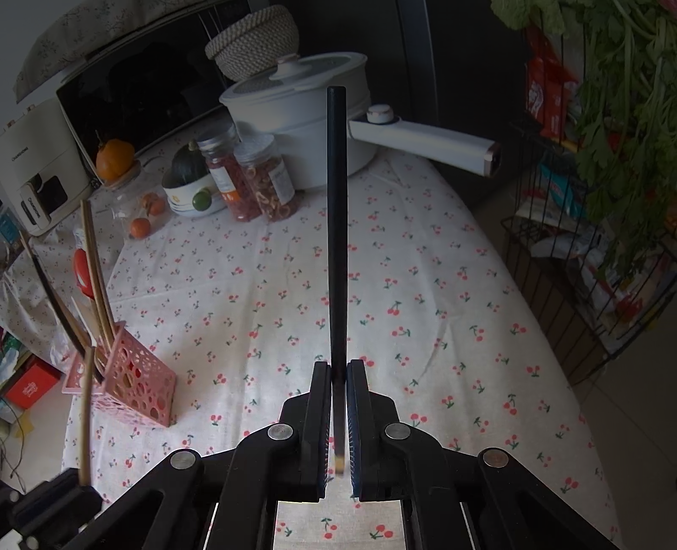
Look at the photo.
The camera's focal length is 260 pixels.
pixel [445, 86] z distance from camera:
0.502 m
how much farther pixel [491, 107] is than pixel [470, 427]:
0.399 m
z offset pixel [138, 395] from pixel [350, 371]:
0.131 m
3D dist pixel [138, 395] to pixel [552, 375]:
0.385 m
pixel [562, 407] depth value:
0.202 m
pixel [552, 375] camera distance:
0.224 m
